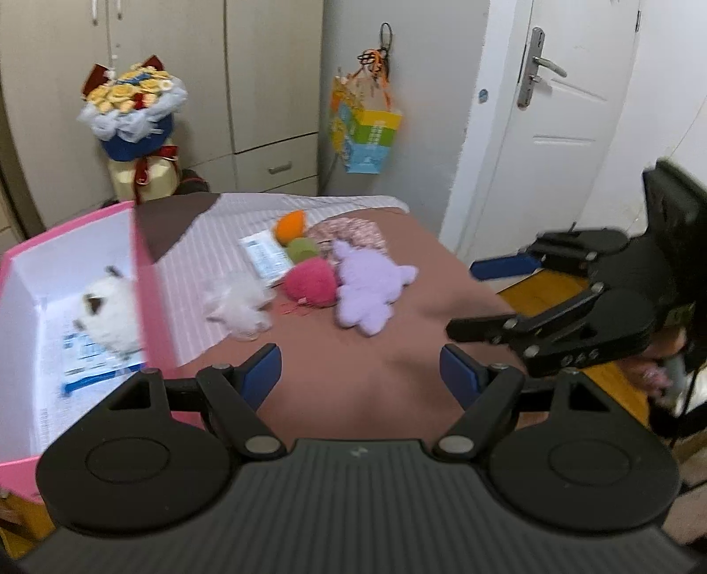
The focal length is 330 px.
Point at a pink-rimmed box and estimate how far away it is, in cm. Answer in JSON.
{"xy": [84, 252], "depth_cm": 30.9}
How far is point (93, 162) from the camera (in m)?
0.689
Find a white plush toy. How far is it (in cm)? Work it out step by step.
Position in the image: (237, 297)
Edges: (225, 326), (260, 279)
Apparent size = √((260 - 225)² + (326 - 279)²) = 59 px
True size ≈ 6.2 cm
Distance from the camera = focal length · true size / apparent size = 330 · 6.2 / 59 = 34.7 cm
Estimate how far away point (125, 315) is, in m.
0.252
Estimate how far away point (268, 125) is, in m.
1.034
